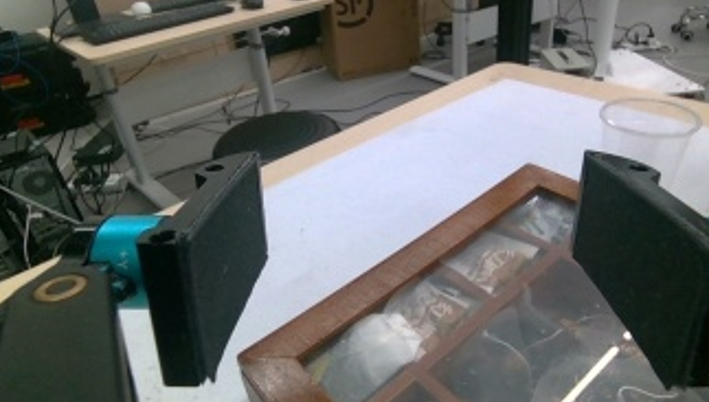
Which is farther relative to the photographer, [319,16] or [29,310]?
[319,16]

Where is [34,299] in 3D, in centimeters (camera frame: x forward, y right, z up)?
(6.4, -4.2, -1.3)

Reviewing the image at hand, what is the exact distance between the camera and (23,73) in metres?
2.341

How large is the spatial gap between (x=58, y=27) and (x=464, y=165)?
150.8 cm

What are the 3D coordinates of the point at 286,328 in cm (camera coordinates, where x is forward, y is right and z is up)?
(26.4, -3.7, -6.9)

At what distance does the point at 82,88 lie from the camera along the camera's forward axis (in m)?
2.528

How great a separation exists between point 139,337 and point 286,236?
0.141m

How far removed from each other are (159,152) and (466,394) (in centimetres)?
220.6

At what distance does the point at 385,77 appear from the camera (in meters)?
2.656

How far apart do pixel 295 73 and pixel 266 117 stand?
5.298ft

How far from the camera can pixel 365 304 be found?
0.905 feet

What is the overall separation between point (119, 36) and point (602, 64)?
2.068m

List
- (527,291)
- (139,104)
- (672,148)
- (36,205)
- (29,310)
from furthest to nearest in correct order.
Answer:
1. (139,104)
2. (36,205)
3. (672,148)
4. (527,291)
5. (29,310)

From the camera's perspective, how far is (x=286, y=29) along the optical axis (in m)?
2.559

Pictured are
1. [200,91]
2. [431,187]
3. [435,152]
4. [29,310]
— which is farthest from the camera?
[200,91]

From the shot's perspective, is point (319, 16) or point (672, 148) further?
point (319, 16)

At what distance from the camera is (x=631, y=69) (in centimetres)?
233.0

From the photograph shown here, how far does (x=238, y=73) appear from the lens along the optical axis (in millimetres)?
2005

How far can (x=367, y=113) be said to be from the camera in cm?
227.2

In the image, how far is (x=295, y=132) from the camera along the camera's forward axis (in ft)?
3.852

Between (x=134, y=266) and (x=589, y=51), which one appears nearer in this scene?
(x=134, y=266)

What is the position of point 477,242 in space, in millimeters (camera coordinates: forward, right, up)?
(319, 83, -28)

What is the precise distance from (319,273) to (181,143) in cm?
204.6
